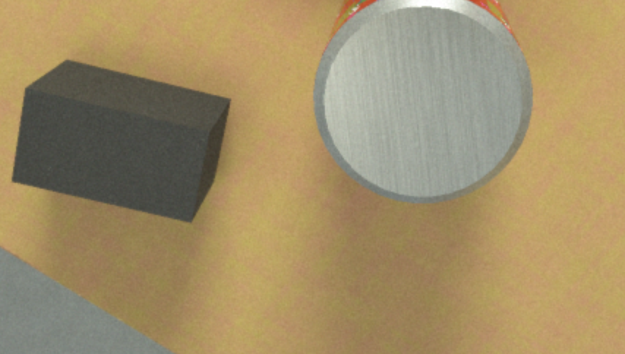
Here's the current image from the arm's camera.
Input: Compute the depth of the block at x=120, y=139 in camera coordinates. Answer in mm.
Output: 414
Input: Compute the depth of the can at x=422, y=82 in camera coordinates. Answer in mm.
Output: 333
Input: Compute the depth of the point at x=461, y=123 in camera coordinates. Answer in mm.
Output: 336
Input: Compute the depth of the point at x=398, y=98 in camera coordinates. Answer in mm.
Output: 336
